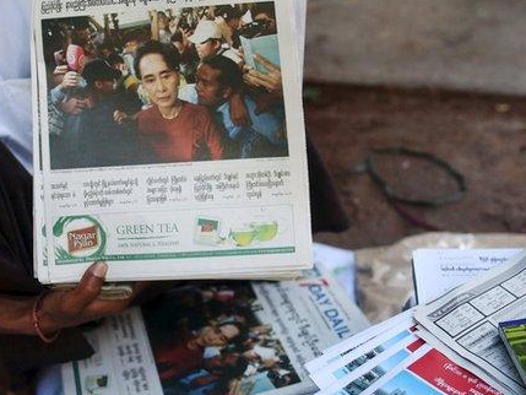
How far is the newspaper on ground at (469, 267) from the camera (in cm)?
127.5
